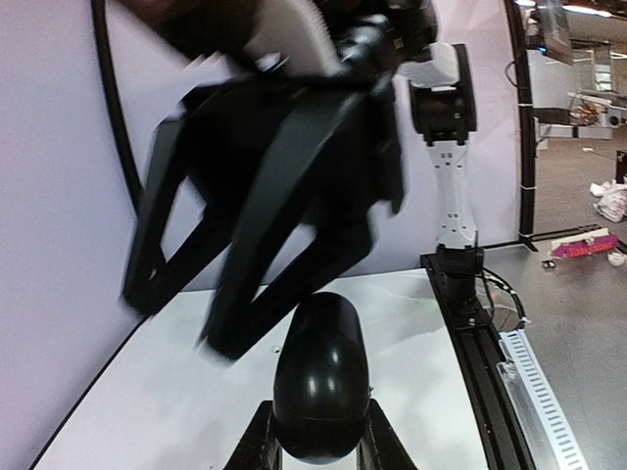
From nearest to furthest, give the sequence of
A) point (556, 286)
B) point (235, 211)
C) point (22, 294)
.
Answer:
1. point (235, 211)
2. point (22, 294)
3. point (556, 286)

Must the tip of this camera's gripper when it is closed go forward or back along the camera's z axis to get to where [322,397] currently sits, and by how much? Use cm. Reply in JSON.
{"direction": "back", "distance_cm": 2.2}

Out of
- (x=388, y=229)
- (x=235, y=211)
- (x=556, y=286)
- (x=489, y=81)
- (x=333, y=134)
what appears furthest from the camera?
(x=388, y=229)

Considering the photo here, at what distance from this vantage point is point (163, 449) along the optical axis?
41.3cm

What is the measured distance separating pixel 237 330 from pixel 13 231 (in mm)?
636

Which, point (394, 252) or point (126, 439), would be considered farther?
point (394, 252)

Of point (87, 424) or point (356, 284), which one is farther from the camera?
point (356, 284)

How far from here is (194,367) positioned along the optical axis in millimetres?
594

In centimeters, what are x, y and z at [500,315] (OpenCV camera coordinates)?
(36.0, 14.8, 54.1)

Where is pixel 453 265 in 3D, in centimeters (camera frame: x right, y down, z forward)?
(25.6, 5.2, 54.6)

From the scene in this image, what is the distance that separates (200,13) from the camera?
83 mm

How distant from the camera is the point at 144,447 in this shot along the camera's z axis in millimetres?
416

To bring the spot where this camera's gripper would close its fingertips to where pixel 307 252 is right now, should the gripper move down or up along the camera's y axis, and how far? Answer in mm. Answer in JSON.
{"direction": "up", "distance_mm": 48}

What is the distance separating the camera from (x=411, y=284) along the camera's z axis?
2.350 ft

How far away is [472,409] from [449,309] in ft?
0.77

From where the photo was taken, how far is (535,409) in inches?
13.48

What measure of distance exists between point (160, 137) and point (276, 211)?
7.2cm

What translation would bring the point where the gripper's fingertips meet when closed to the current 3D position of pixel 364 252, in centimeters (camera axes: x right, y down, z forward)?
(2.2, -4.7, 4.5)

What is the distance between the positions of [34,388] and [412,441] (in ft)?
2.16

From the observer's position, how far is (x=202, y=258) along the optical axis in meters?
0.15

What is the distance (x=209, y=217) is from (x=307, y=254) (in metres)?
0.06

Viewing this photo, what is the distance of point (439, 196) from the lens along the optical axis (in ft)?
1.63

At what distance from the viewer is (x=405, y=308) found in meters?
0.64

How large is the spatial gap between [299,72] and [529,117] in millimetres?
759

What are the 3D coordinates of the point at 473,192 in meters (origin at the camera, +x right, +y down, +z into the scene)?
(0.412, -0.107, 0.751)

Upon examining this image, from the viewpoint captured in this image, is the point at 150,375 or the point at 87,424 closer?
the point at 87,424

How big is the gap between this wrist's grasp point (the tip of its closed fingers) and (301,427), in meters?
0.03
